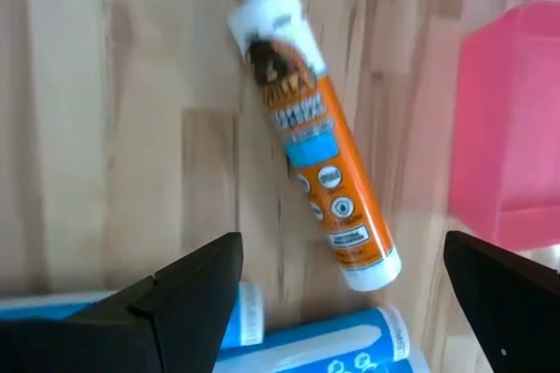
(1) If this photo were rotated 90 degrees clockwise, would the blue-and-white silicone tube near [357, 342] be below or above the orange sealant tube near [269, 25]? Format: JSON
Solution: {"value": "below"}
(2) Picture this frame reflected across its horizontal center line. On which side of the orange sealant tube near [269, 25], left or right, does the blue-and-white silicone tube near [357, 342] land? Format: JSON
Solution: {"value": "right"}
